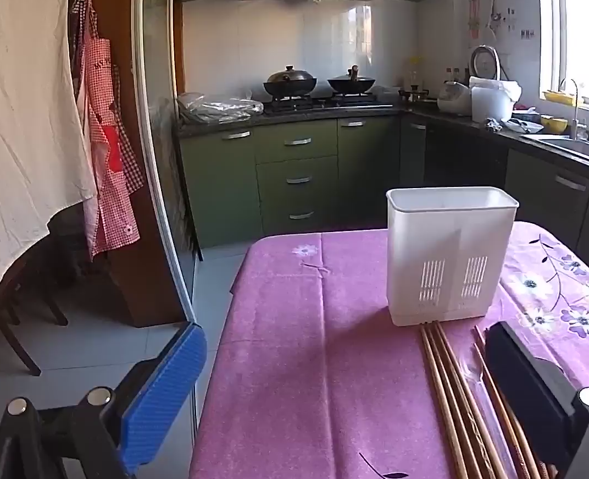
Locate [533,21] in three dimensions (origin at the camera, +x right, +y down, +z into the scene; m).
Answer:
(1.216, -1.176, 1.173)

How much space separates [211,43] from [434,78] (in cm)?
155.3

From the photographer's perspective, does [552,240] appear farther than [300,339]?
Yes

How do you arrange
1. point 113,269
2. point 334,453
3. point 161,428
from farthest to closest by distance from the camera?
point 113,269 > point 334,453 > point 161,428

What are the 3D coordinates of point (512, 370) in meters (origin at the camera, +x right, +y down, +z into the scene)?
(0.058, 0.037, 0.073)

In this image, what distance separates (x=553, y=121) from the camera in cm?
109.8

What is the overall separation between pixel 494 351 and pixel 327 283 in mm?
402

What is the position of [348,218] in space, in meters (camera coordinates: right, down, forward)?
(0.330, -0.129, 2.071)

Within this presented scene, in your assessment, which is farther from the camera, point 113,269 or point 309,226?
point 309,226

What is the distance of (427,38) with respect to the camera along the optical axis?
2.010 m

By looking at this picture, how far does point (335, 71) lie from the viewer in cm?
213.3

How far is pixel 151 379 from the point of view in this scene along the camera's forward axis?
81 mm

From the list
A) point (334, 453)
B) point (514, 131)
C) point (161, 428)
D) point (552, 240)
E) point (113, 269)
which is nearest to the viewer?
point (161, 428)

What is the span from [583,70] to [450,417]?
184.0cm

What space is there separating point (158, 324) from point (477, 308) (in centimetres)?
145.7

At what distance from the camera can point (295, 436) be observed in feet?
0.896

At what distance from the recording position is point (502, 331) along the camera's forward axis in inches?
3.21

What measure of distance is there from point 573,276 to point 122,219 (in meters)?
1.298

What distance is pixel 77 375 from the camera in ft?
3.939

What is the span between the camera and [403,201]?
1.196ft

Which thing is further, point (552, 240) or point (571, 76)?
point (571, 76)

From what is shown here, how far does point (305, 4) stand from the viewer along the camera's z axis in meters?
1.899

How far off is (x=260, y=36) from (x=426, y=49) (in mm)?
1200
